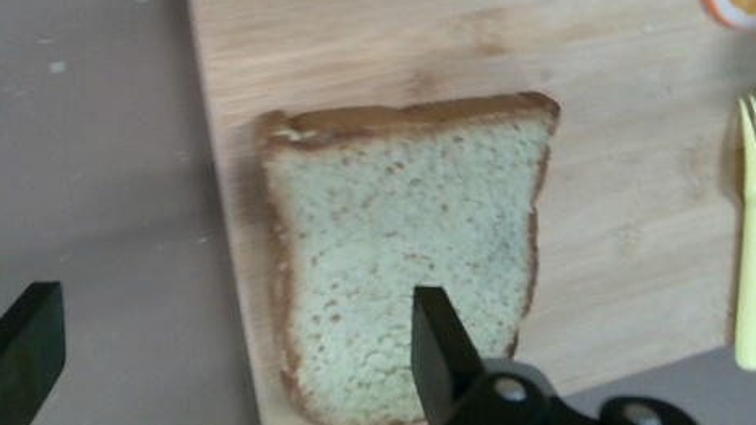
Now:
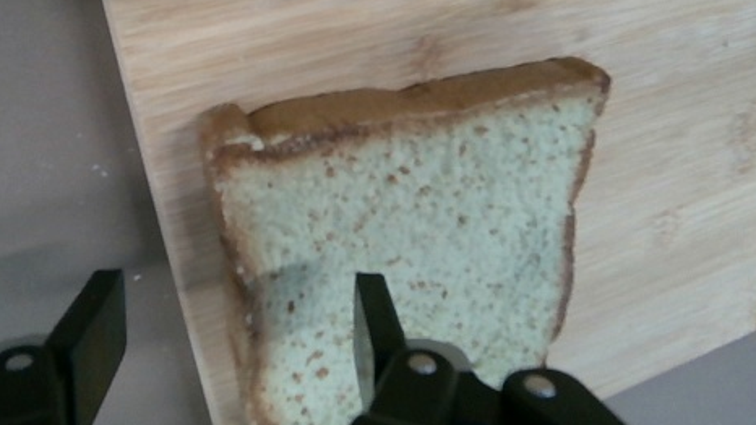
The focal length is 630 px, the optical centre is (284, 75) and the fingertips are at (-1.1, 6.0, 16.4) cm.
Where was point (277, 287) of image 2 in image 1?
[304, 244]
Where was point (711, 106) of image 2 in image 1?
[661, 139]
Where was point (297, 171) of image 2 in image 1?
[322, 158]
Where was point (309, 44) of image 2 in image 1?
[334, 71]
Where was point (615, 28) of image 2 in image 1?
[573, 72]
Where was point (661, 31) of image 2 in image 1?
[612, 76]
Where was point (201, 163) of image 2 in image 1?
[255, 151]
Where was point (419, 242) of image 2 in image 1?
[411, 221]
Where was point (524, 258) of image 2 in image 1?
[496, 244]
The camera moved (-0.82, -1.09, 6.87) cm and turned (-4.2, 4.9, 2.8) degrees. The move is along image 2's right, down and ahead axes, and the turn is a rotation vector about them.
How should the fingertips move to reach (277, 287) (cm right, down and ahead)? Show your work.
In image 1: (304, 244)
Lens distortion: small
Corrected for the turn = (304, 244) rotated by (4.2, -4.9, -2.8) degrees = (257, 196)
Parallax in y = 196 - 287 = -91 px
Pixels from centre = 196 - 75 = 121 px
Depth = (focal length · move down - pixels from centre · move ahead) / parallax = (630 · (-1.09) - 121 · 6.87) / (-91) = (-686.7 - 831.27) / (-91) = -1517.97 / (-91) = 16.7 cm
Right of the camera = (x - centre x) · depth / focal length = (277 - 284) · 16.7 / 630 = -0.2 cm
Down from the camera = (y - centre y) · depth / focal length = (287 - 75) · 16.7 / 630 = 5.6 cm
From the fingertips = (right, down, depth) - fingertips = (-0.2, 5.6, 16.7) - (-1.1, 6.0, 16.4) = (0.9, -0.4, 0.3) cm
Would the fingertips close on that exact spot? yes
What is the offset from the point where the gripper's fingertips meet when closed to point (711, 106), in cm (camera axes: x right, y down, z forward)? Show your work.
In image 1: (661, 139)
Lens distortion: small
Corrected for the turn = (661, 139) rotated by (4.2, -4.9, -2.8) degrees = (591, 74)
Parallax in x = 591 - 711 = -120 px
Pixels from centre = 591 - 284 = 307 px
Depth = (focal length · move right - pixels from centre · move ahead) / parallax = (630 · (-0.82) - 307 · 6.87) / (-120) = (-516.6 - 2109.09) / (-120) = -2625.69 / (-120) = 21.9 cm
Right of the camera ≈ 15.0 cm
Down from the camera ≈ 1.1 cm
From the fingertips = (right, down, depth) - fingertips = (15.0, 1.1, 21.9) - (-1.1, 6.0, 16.4) = (16.1, -4.9, 5.5) cm
Would the fingertips close on that exact spot? no
